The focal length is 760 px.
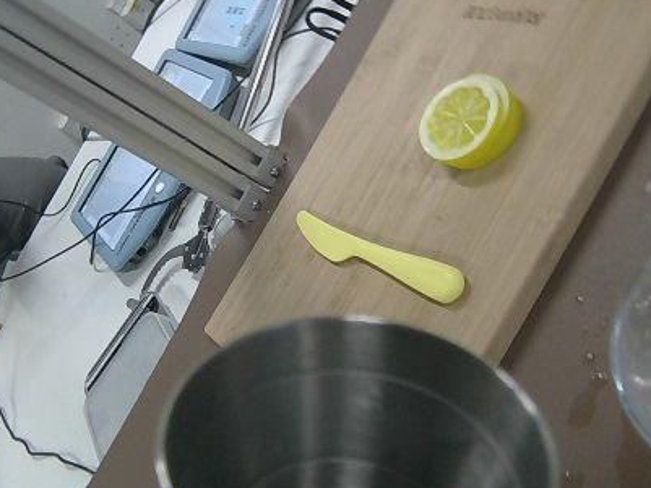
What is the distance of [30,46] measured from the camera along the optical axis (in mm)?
490

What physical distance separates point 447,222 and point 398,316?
0.07 meters

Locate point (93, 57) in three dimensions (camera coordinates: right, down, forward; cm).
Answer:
(-16.5, -13.2, 52.0)

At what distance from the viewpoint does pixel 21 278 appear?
3.947 ft

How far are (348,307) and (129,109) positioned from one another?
0.22 meters

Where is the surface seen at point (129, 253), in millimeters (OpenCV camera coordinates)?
(-249, 13, 946)

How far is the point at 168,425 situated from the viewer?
0.635 ft

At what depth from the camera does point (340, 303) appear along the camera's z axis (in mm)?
515

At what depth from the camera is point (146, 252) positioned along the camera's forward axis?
0.95m

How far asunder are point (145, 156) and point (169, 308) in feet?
1.07

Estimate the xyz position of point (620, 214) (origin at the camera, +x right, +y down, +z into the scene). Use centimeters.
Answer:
(16.0, -1.6, 42.4)

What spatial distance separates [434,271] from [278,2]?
20.53 inches

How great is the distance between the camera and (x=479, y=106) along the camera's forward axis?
47.4 centimetres

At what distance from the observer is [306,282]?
21.55 inches

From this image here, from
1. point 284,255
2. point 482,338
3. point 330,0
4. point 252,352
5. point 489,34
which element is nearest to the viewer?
point 252,352

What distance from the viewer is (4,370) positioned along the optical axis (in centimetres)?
110.6

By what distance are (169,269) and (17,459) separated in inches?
13.27

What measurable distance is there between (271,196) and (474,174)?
0.669ft

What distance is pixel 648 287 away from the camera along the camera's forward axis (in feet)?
0.65

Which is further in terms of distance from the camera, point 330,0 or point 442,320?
point 330,0

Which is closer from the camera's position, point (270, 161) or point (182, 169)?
point (182, 169)

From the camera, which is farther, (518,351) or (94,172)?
(94,172)

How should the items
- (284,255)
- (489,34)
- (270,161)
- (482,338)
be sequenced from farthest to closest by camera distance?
(270,161) → (284,255) → (489,34) → (482,338)
